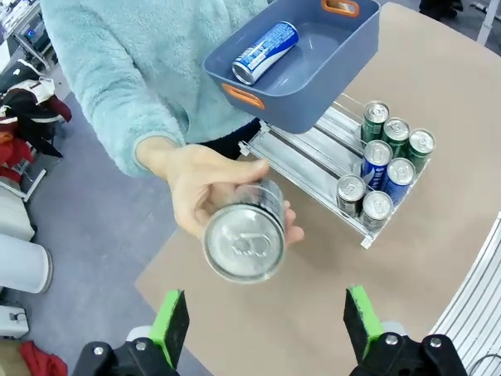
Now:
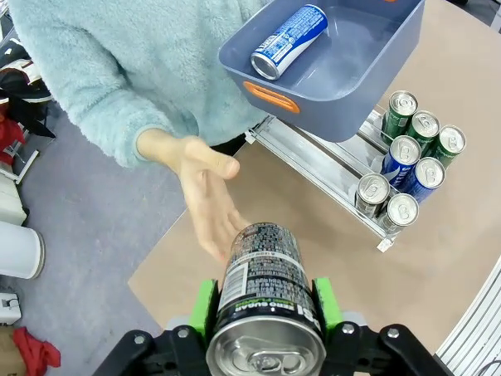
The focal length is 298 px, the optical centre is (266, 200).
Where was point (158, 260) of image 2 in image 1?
[162, 262]
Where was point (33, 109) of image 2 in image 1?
[41, 128]
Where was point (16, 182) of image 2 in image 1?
[24, 199]
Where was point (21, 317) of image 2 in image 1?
[29, 331]
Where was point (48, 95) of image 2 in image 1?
[55, 115]
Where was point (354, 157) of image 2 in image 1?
[338, 164]
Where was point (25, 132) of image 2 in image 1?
[33, 151]
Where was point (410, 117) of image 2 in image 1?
[382, 124]
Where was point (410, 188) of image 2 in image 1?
[386, 188]
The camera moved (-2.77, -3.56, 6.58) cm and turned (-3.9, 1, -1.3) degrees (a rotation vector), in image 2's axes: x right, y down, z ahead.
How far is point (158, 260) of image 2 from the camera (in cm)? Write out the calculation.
Match in image 1: (162, 262)
Lens distortion: too large to triangulate
Estimated depth ≈ 63.4 cm
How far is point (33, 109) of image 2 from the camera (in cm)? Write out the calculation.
Match in image 1: (41, 128)
Lens distortion: too large to triangulate
Estimated depth ≈ 178.2 cm
